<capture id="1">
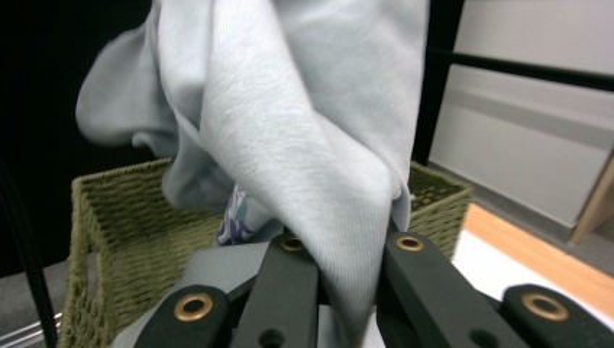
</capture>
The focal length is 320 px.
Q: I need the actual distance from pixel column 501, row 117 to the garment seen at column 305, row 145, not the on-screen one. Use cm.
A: 156.3 centimeters
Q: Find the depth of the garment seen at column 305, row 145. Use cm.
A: The depth is 7.8 centimeters.
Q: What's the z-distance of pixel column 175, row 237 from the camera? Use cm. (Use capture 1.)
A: Maybe 44.7 centimeters.
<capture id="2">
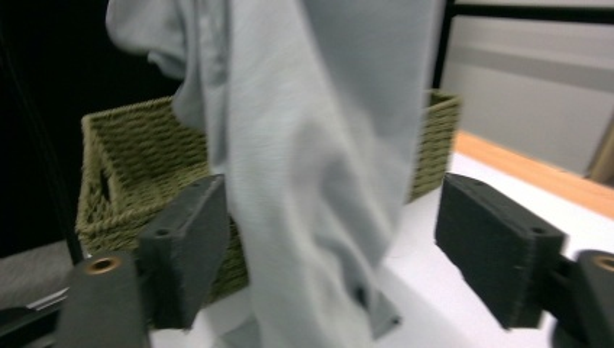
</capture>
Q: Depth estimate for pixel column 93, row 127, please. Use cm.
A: Pixel column 93, row 127 sits about 39.8 centimeters away.
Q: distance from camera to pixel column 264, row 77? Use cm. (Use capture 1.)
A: Around 8.2 centimeters.
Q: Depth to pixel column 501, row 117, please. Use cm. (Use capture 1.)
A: 136.5 centimeters from the camera.
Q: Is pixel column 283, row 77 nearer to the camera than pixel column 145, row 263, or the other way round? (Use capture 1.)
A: Pixel column 283, row 77 is closer to the camera.
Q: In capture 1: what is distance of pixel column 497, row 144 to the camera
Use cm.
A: Somewhere near 140.7 centimeters.
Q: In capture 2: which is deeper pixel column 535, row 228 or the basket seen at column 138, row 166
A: It's the basket seen at column 138, row 166.
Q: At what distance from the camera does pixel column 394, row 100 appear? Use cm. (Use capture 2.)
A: It's roughly 20.8 centimeters from the lens.
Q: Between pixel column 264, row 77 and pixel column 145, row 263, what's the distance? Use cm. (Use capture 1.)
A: Close to 40.4 centimeters.
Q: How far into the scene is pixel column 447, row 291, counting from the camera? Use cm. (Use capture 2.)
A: 28.1 centimeters, roughly.
